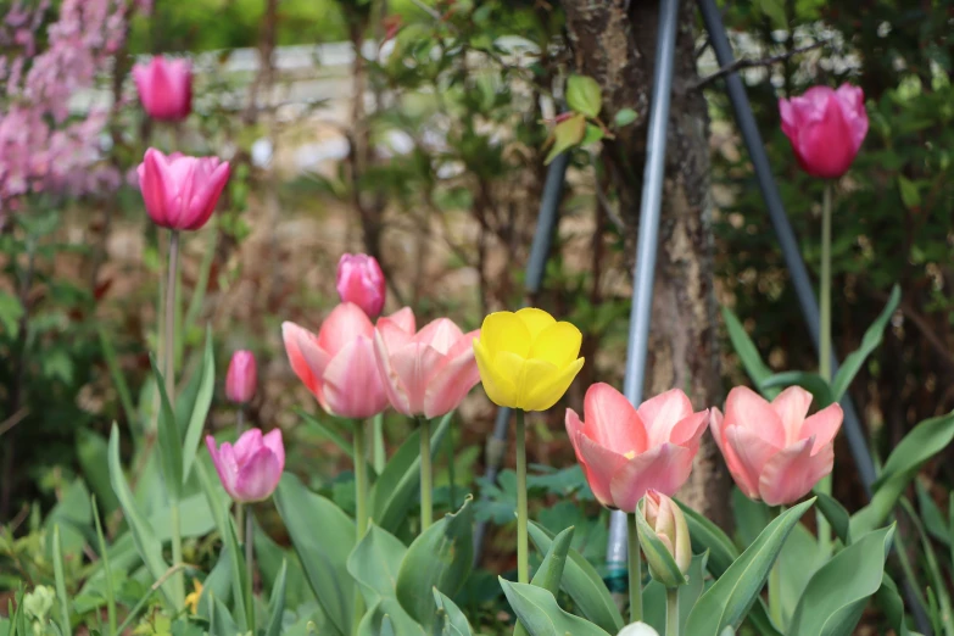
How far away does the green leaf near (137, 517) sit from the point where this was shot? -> ~114.2cm
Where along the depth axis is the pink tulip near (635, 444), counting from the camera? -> ~92.6cm
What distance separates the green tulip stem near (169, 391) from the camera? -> ~118.4cm
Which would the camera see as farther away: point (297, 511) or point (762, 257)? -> Point (762, 257)
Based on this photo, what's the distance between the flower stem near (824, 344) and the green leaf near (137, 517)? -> ~54.1cm
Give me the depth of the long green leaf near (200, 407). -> ~117.7cm
